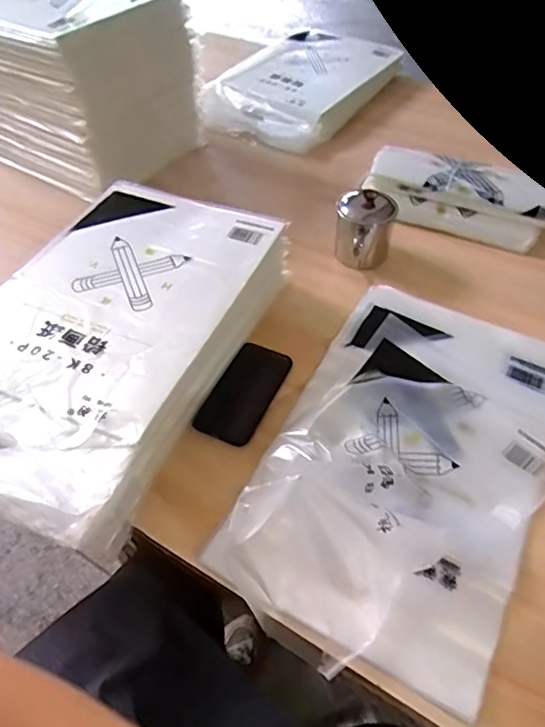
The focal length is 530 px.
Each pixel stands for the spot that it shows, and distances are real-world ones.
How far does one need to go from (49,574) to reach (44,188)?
989 mm

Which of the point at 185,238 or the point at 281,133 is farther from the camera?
the point at 281,133

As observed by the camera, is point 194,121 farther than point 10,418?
Yes

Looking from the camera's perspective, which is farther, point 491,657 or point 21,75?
point 21,75

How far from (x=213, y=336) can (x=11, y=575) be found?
1.160 m

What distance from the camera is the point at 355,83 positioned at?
1.205 metres

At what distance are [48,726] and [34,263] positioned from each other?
554mm

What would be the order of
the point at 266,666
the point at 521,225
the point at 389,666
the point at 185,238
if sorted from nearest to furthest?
the point at 389,666 → the point at 185,238 → the point at 521,225 → the point at 266,666

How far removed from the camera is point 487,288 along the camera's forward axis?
0.907m

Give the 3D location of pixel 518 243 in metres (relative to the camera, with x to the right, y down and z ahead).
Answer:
(0.413, -0.201, 0.891)

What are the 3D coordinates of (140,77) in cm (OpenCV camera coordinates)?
(-22.6, -48.9, 90.8)

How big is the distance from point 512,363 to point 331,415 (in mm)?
281

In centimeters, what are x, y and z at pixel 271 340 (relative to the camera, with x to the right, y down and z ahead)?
(-0.1, -3.3, 74.6)

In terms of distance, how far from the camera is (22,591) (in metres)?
1.395

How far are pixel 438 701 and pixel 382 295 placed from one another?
51.7 centimetres

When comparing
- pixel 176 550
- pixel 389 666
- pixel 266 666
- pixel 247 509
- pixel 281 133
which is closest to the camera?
pixel 247 509

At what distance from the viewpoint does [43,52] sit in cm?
83.3

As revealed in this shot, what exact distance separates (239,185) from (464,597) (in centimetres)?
83.0

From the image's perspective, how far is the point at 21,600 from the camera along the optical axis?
1.384 m

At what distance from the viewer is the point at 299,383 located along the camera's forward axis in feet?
2.344

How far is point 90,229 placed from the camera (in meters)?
0.738

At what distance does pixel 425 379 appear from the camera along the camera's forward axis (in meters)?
0.696

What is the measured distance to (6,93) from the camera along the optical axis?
0.937 m
